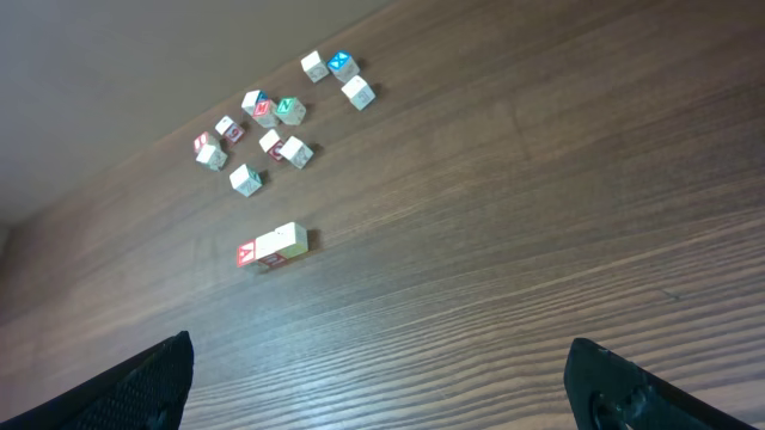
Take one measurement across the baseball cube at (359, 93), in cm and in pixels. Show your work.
Actual size: about 3.9 cm
Endpoints: (348, 82), (369, 103)
Apparent size = sqrt((369 - 348)^2 + (103 - 82)^2) = 30 px
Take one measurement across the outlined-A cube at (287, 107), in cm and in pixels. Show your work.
Actual size: about 4.5 cm
Endpoints: (280, 100), (301, 121)
Apparent size = sqrt((301 - 280)^2 + (121 - 100)^2) = 30 px
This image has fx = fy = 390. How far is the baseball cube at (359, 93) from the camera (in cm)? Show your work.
Distance from the camera = focal length * actual size / apparent size = 390 * 3.9 / 30 = 50.7 cm
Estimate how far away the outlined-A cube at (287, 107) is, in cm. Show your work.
Distance from the camera = focal length * actual size / apparent size = 390 * 4.5 / 30 = 58.5 cm
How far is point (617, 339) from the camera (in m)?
0.310
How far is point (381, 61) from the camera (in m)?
0.580
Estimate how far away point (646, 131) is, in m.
0.369
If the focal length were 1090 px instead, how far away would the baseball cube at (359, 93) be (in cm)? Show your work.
Distance from the camera = focal length * actual size / apparent size = 1090 * 3.9 / 30 = 141.7 cm
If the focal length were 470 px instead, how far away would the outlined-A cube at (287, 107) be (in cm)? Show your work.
Distance from the camera = focal length * actual size / apparent size = 470 * 4.5 / 30 = 70.5 cm
